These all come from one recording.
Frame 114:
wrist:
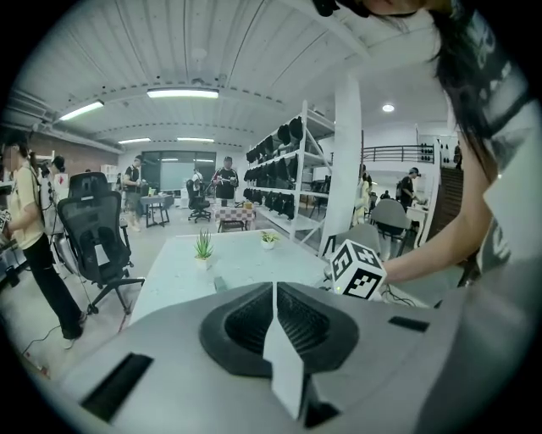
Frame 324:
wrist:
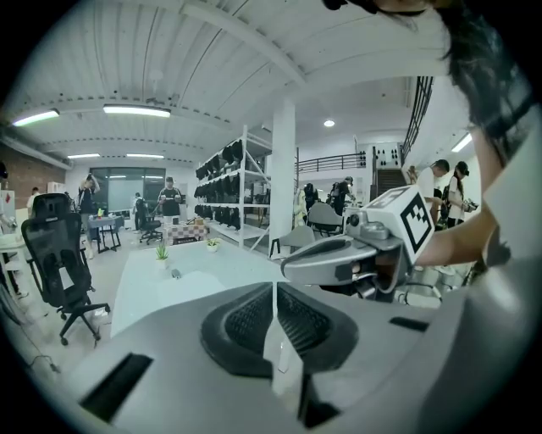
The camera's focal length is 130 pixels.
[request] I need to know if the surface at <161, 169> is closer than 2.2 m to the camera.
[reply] nope
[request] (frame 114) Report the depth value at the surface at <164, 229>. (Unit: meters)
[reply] 2.51 m
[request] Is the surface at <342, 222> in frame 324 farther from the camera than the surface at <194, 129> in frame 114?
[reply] nope
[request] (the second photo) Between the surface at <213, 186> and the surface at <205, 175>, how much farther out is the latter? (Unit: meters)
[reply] 0.41 m
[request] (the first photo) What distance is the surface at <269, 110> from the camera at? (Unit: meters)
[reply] 2.25 m
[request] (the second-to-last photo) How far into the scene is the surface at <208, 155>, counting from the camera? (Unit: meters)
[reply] 4.62 m
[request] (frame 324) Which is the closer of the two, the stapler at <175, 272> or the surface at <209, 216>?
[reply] the stapler at <175, 272>
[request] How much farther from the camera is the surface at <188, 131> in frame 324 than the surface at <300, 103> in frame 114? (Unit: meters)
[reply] 0.50 m
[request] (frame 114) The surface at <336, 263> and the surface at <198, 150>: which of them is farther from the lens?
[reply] the surface at <198, 150>
